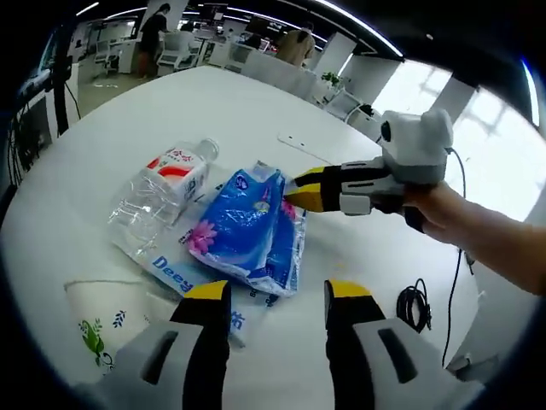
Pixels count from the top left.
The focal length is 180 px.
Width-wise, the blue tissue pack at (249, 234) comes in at eleven centimetres.
